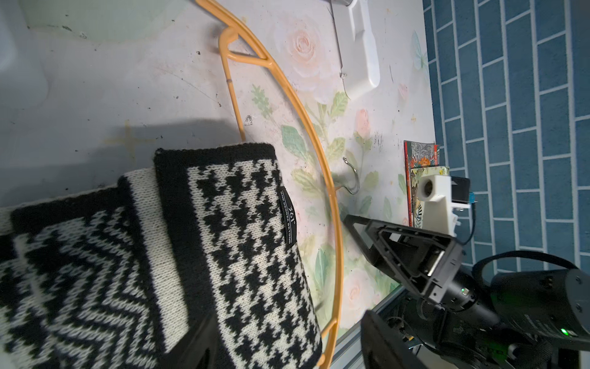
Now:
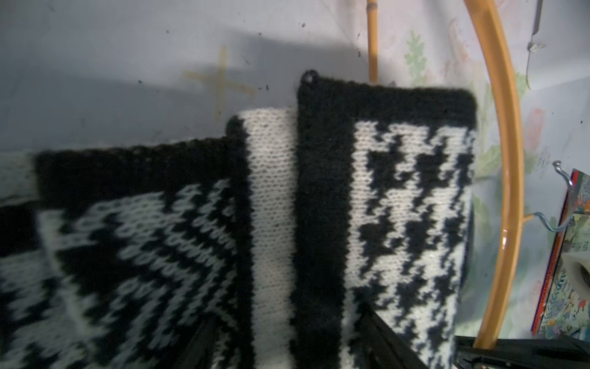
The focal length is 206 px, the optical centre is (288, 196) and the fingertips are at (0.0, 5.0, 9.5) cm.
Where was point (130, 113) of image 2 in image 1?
[73, 169]
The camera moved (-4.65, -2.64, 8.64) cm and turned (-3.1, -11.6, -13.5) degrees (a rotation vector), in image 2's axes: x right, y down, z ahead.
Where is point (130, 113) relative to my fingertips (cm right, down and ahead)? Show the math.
Same point in image 1: (73, 169)
Lens distortion: small
Corrected for the turn = (73, 169) rotated by (3.1, 11.6, 13.5) degrees = (154, 125)
Disparity in x = 154 - 130 = 24 px
Pixels from centre = 154 - 288 = -134 px
Depth = (focal length × move right - pixels from centre × move ahead) / disparity = (206 × (-4.65) - (-134) × 8.64) / 24 = (-957.9 - (-1157.76)) / 24 = 199.86 / 24 = 8.3 cm
Right of the camera ≈ -6.4 cm
Down from the camera ≈ -3.2 cm
From the fingertips = (right, down, depth) - fingertips = (-6.4, -3.2, 8.3) - (0.0, 5.0, 9.5) = (-6.4, -8.2, -1.2) cm
Between the fingers? no
